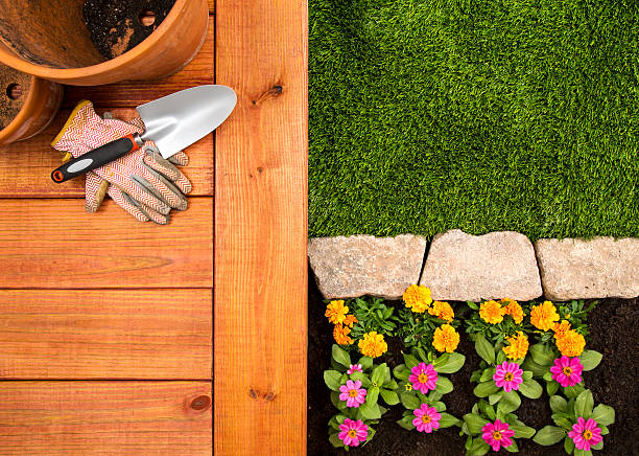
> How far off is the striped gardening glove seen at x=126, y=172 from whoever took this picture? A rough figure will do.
approx. 88 centimeters
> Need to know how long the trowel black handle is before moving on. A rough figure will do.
approx. 15 centimeters
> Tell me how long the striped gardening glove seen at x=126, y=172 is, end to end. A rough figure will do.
approx. 22 centimeters
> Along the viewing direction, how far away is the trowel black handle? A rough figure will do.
approx. 85 centimeters
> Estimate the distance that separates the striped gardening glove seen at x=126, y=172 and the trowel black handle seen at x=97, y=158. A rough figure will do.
approx. 5 centimeters
